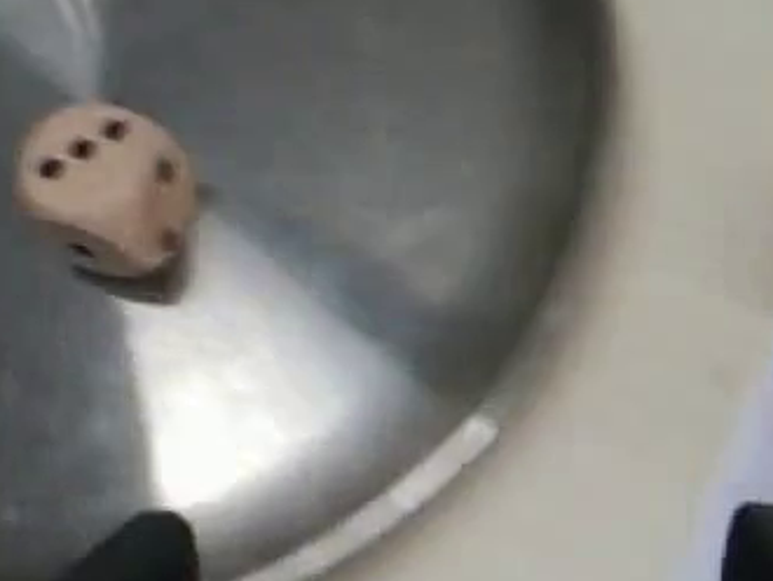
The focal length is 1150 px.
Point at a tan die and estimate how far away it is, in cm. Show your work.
Pixel: (104, 176)
Edges: (43, 120), (177, 254)
Span in the image = sqrt((177 - 43)^2 + (254 - 120)^2) = 190 px
Actual span: about 4.0 cm
Depth = focal length * actual span / span in the image = 1150 * 4.0 / 190 = 24.2 cm
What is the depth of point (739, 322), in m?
0.247
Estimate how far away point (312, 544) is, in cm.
22.5
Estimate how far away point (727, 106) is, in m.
0.270
